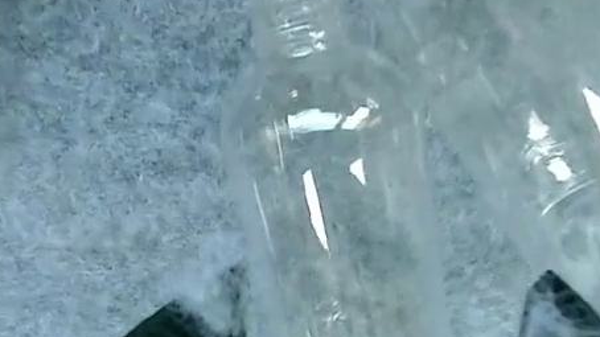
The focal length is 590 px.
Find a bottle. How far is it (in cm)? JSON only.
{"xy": [320, 128], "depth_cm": 14.2}
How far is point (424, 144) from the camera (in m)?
0.142
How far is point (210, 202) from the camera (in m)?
0.152
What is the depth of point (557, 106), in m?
0.137
